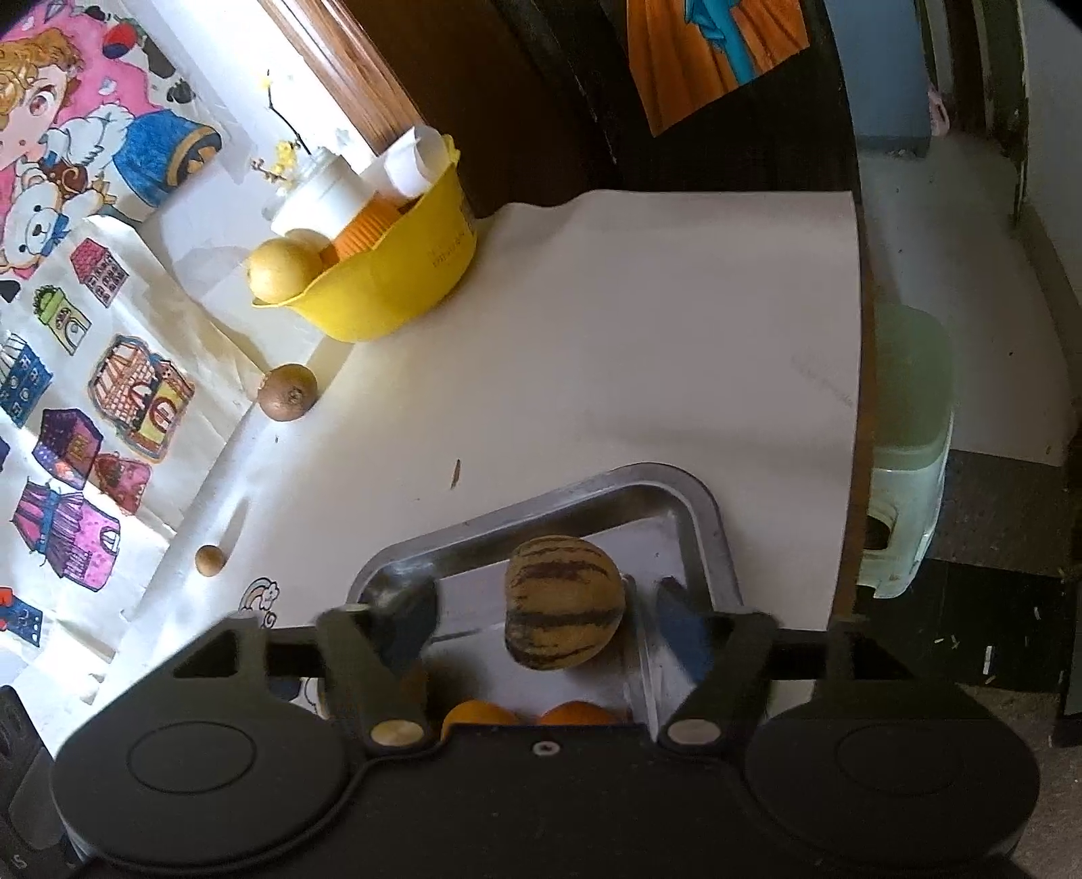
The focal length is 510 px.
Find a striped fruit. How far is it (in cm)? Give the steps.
Pixel: (563, 602)
Endpoints: (565, 535), (565, 669)
Size in the image = 669 − 535 = 134 px
Physical size ≈ 5.0 cm
Depth = focal length × physical size / size in the image = 510 × 5.0 / 134 = 19.0 cm
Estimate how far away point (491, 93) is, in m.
0.439
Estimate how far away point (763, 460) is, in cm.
21.4
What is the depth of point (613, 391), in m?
0.279
